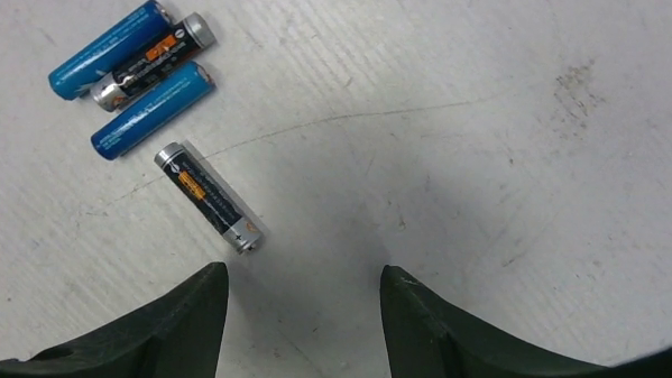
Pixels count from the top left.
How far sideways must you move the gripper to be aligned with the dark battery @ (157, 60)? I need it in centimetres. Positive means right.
-4.4
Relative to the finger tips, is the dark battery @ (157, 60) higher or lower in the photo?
higher
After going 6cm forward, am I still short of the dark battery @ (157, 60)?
no
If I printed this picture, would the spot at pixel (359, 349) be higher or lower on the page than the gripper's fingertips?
lower
